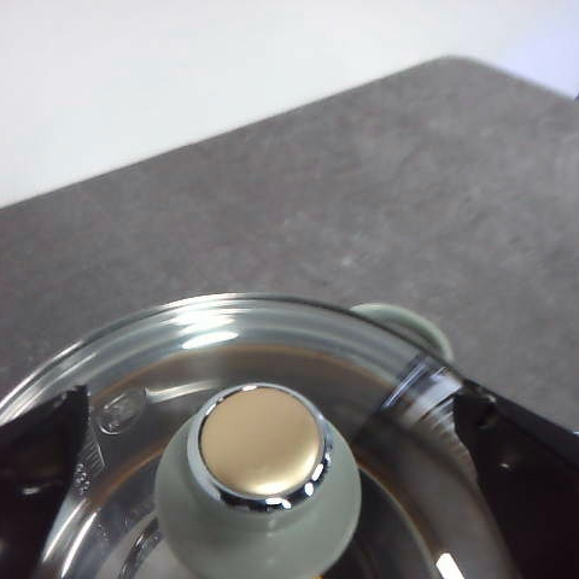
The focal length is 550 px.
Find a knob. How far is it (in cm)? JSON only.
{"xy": [258, 477], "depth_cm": 17.4}
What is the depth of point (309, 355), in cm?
29.7
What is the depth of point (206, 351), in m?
0.289
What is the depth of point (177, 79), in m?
0.647
